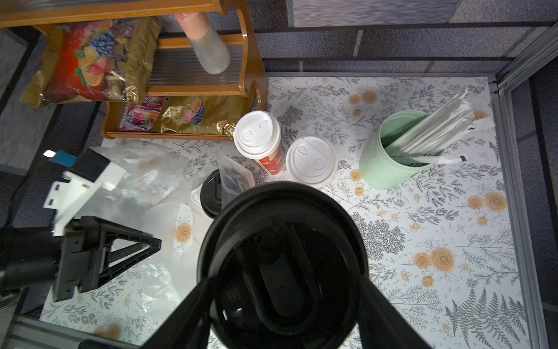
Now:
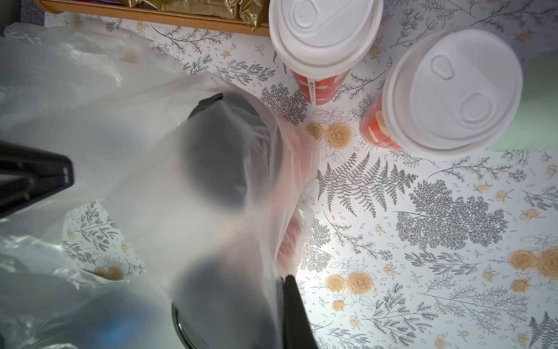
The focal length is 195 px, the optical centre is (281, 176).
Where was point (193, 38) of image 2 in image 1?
[197, 145]
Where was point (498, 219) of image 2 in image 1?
[397, 233]
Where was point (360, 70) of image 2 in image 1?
hidden
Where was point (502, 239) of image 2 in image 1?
[404, 247]
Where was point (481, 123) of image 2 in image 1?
[323, 169]
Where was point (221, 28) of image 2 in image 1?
[213, 139]
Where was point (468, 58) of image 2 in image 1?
[312, 146]
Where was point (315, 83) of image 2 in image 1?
[259, 161]
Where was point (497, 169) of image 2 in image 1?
[386, 201]
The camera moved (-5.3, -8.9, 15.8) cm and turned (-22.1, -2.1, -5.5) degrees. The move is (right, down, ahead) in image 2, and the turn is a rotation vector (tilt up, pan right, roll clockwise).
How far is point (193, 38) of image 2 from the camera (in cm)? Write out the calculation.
Match in image 1: (197, 145)
Lens distortion: small, but non-square pixels can throw off triangulation
Estimated depth ≈ 34.6 cm
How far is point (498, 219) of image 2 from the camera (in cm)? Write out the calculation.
Match in image 1: (397, 233)
Lens distortion: small
Without the rotation = (397, 233) rotated by (22.1, 2.1, 5.5) degrees = (399, 168)
Shift in x = 399 - 498 = -99 px
Pixels from centre = 399 - 281 = 118 px
Depth = (focal length × move right - pixels from centre × move ahead) / shift = (195 × (-5.3) - 118 × 15.8) / (-99) = (-1033.5 - 1864.4) / (-99) = -2897.9 / (-99) = 29.3 cm
